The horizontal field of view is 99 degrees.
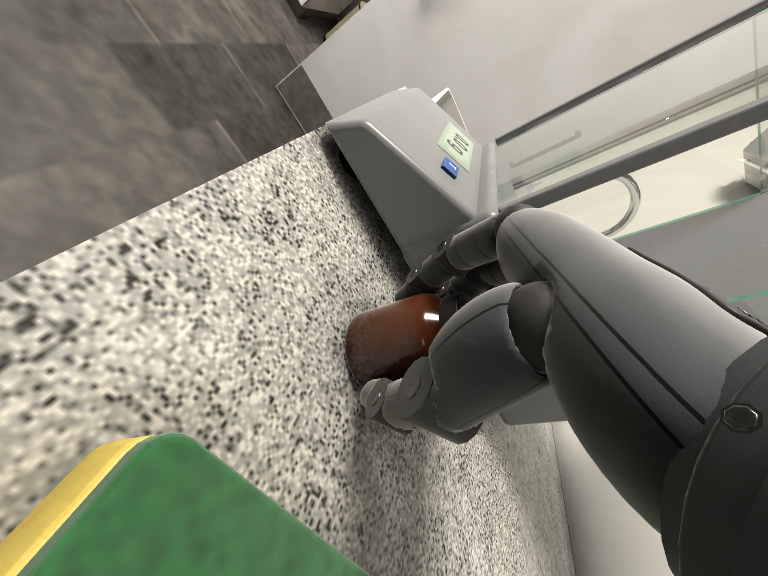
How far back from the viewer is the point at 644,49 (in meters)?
1.285

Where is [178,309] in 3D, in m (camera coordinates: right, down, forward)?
(-0.070, 0.007, 0.110)

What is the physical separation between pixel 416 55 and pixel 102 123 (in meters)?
1.253

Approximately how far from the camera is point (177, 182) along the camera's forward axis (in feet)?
3.623

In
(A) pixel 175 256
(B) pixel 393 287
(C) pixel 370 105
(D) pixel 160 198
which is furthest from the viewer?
(D) pixel 160 198

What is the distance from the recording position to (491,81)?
1471mm

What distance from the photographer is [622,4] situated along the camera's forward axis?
1.230 meters

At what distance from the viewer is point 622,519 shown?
0.450 m

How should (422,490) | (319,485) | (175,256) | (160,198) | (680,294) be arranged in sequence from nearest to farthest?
(680,294) < (175,256) < (319,485) < (422,490) < (160,198)

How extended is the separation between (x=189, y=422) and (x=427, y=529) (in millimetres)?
158

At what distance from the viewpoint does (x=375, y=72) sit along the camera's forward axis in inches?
61.69

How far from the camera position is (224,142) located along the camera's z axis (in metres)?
1.328

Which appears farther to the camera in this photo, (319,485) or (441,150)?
(441,150)

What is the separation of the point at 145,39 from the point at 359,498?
5.402 ft

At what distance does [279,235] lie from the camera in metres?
0.160

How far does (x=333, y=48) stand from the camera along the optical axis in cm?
155.4

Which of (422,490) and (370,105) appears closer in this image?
(422,490)

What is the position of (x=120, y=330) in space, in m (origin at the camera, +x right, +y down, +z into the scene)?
(-0.077, 0.012, 0.095)

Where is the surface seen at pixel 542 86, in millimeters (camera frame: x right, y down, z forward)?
(700, -889, 1434)

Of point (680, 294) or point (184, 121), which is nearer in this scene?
point (680, 294)

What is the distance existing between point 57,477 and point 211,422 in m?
0.037

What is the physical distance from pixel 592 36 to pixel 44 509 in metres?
1.858

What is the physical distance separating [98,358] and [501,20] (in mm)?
1776
